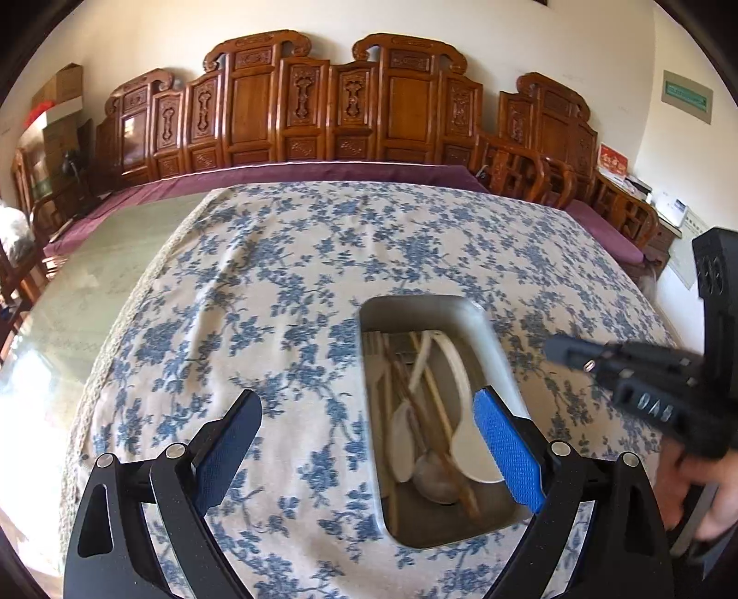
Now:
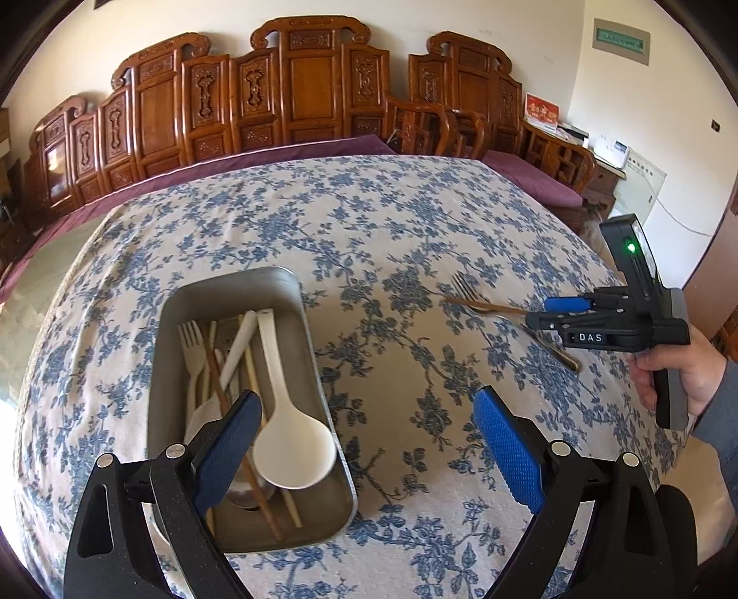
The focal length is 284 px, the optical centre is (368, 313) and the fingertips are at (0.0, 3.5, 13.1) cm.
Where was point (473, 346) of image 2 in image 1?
[582, 383]
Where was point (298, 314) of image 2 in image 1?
[471, 341]
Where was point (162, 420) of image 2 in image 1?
[371, 426]
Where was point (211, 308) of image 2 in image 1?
[391, 321]
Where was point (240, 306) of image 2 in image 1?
[417, 324]
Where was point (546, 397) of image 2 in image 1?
[624, 427]
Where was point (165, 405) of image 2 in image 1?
[369, 411]
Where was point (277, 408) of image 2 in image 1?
[465, 417]
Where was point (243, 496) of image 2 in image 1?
[442, 493]
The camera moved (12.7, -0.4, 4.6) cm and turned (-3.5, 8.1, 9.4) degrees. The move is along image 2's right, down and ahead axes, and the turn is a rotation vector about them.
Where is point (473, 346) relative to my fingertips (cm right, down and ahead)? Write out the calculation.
Same point in image 1: (582, 383)
Lens distortion: too large to triangulate
Depth by eye ≈ 25.4 cm
Right of the camera ≈ 9.9 cm
Down from the camera ≈ 3.1 cm
From the fingertips = (right, down, depth) − fingertips = (9.9, 3.1, 25.4) − (0.0, 3.5, 13.1) = (9.9, -0.4, 12.3) cm
Between the fingers? no
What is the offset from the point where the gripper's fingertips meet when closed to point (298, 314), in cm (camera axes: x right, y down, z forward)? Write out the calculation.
Same point in image 1: (471, 341)
Lens distortion: small
Corrected for the turn = (471, 341) rotated by (3.5, -8.1, -9.4) degrees = (429, 310)
Shift in x = 429 − 298 = 131 px
Pixels from centre = 429 − 368 = 61 px
Depth = (focal length × move right − pixels from centre × move ahead) ÷ shift = (284 × 12.7 − 61 × 4.6) ÷ 131 = (3606.8 − 280.6) ÷ 131 = 3326.2 ÷ 131 = 25.4 cm
Right of the camera = (x − centre x) × depth ÷ focal length = (298 − 368) × 25.4 ÷ 284 = -6.3 cm
Down from the camera = (y − centre y) × depth ÷ focal length = (314 − 313) × 25.4 ÷ 284 = 0.1 cm
From the fingertips = (right, down, depth) − fingertips = (-6.3, 0.1, 25.4) − (0.0, 3.5, 13.1) = (-6.3, -3.4, 12.3) cm
Between the fingers? no
